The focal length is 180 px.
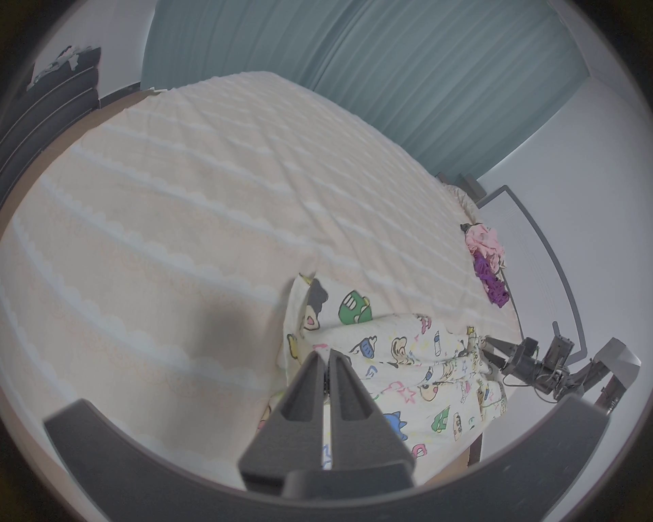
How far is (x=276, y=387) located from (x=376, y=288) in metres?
0.174

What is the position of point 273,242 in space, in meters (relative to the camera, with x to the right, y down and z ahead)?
(-0.058, -0.021, 0.193)

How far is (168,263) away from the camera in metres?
0.126

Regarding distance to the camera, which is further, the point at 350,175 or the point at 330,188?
the point at 350,175

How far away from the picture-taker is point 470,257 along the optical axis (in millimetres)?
623

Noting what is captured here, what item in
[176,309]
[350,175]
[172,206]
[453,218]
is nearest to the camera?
[176,309]

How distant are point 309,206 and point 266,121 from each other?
276 millimetres

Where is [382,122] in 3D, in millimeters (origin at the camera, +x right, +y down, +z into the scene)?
(441, -1076, 1110)

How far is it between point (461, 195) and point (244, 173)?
1532mm

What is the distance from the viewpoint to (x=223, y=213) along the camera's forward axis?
17.7 cm

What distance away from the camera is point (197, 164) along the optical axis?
0.187 metres

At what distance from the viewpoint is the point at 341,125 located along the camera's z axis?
22.62 inches

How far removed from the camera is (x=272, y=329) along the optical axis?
149 mm

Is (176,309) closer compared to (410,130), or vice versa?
(176,309)

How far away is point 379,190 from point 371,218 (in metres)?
0.136

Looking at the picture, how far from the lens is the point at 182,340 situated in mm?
107

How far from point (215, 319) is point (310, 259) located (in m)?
0.119

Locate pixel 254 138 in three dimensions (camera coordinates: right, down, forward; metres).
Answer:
(-0.132, -0.227, 0.271)

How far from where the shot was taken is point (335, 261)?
0.224m

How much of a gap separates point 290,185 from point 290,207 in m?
0.049

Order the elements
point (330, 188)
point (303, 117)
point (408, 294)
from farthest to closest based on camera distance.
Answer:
1. point (303, 117)
2. point (330, 188)
3. point (408, 294)

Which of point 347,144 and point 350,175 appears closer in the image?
point 350,175

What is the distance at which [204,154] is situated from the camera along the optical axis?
0.201 m
